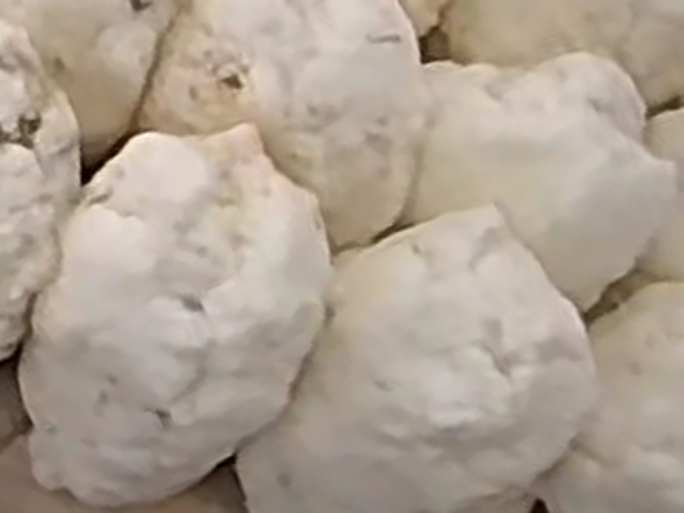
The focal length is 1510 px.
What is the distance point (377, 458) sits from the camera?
354mm

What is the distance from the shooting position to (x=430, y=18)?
400mm

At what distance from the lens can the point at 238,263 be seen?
330 mm

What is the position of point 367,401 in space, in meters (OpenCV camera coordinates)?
(0.006, 0.034, 0.351)

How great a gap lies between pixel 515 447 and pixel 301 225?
71 millimetres

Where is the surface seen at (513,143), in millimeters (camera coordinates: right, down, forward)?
(39, -26, 359)

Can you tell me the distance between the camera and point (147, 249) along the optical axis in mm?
324

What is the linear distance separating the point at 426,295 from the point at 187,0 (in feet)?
0.306

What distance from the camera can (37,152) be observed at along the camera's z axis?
333mm

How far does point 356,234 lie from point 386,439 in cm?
5.3

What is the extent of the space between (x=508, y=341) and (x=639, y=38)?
94 mm

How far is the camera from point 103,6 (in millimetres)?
349

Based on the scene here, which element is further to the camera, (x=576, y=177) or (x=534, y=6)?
(x=534, y=6)

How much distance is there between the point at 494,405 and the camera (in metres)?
0.336

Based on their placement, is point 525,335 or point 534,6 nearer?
point 525,335

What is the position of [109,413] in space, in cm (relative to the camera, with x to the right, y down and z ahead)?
(-5.5, 3.7, 35.3)

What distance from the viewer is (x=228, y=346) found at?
0.327m

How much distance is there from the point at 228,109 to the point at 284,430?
0.078 metres

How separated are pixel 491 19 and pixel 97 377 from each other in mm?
140

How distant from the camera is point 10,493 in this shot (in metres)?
0.391
